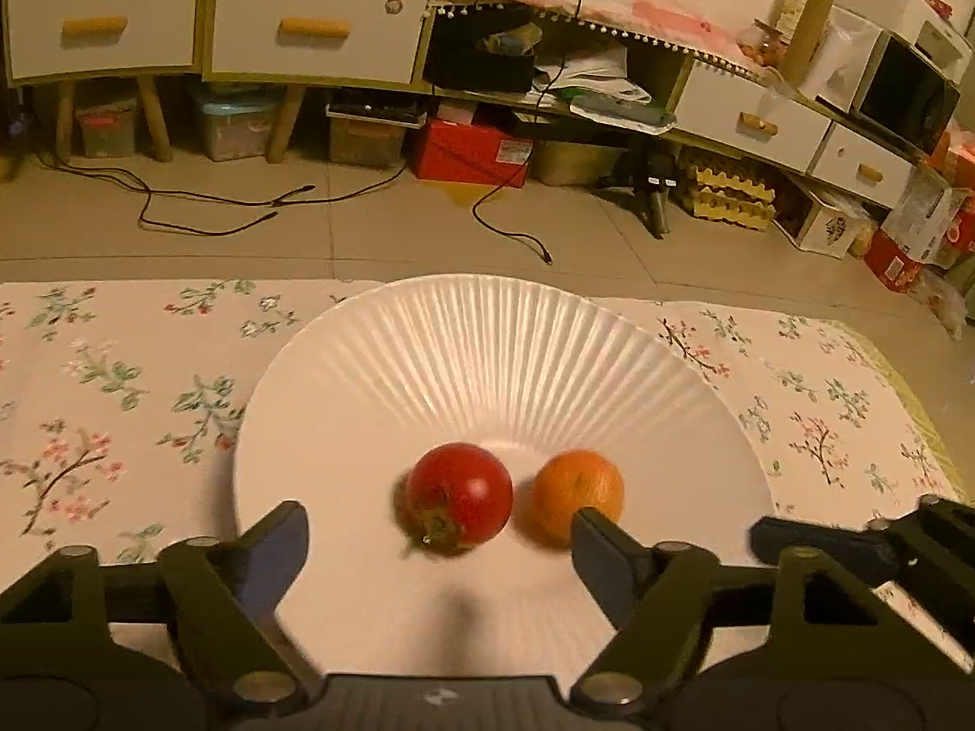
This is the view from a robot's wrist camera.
### 0.05 m of clearance, enough for the red tomato at column 459, row 490?
yep

### Where along the depth axis is the ribbed white plate at column 520, row 369, counting from the camera?
0.27 m

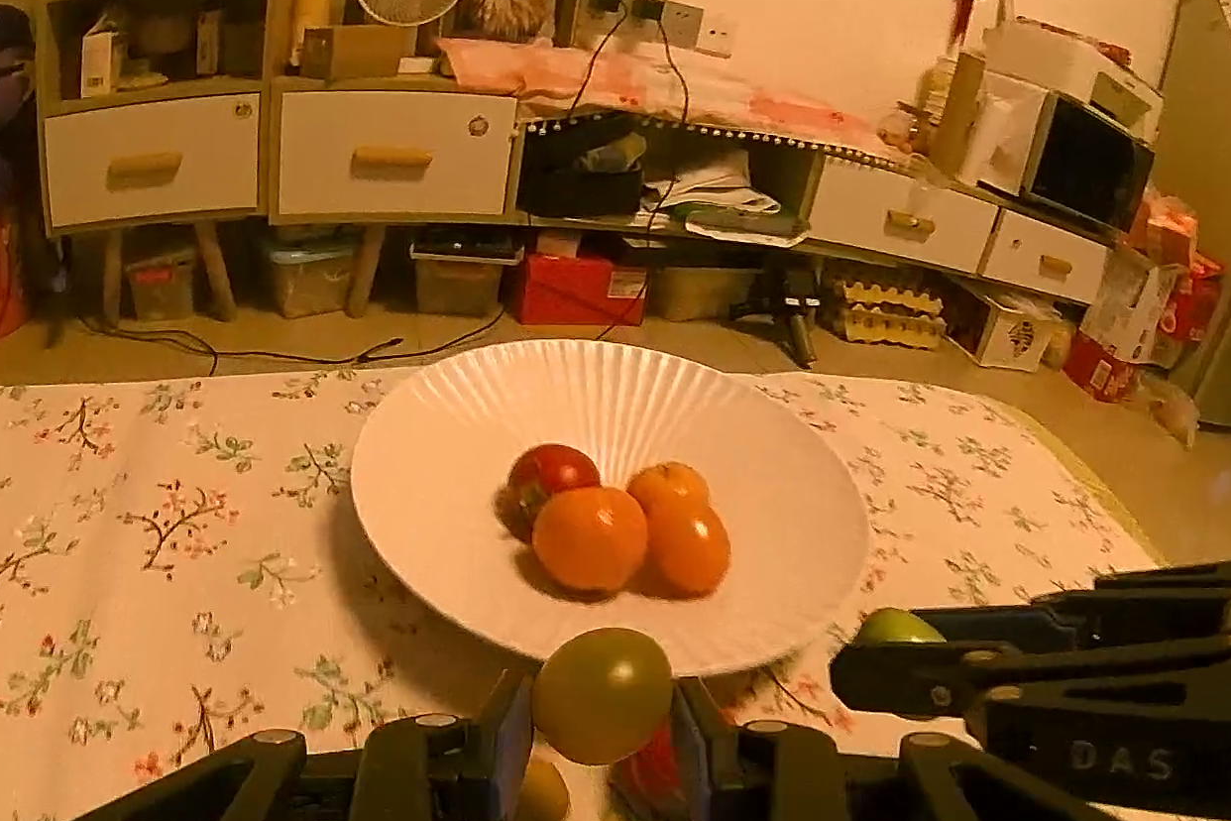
### 0.02 m of clearance, enough for the orange fruit at column 592, row 537?
nope

### Where along the depth axis is the green fruit at column 603, row 694, counting from the camera?
0.15 m

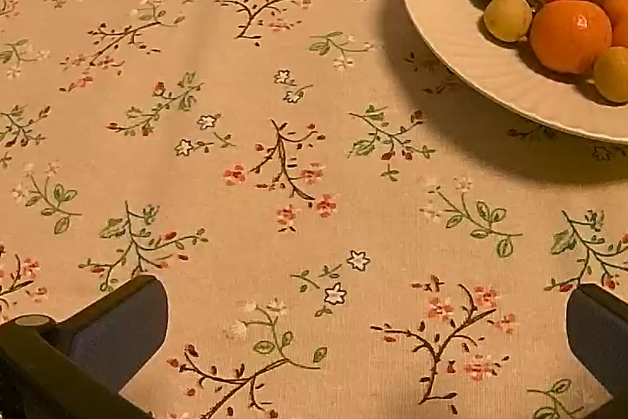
### 0.025 m of clearance, enough for the orange tomato at column 569, row 31?
nope

### Where along the depth axis is the orange tomato at column 569, row 31, counting from the camera?
0.29 m

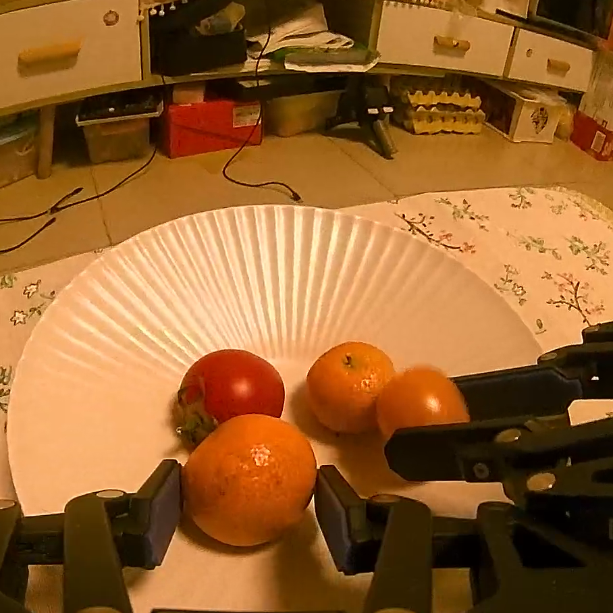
### 0.068 m of clearance, enough for the orange at column 250, row 476?
yep

### Where along the depth axis is the white plate at column 280, row 282, counting from the camera?
0.24 m

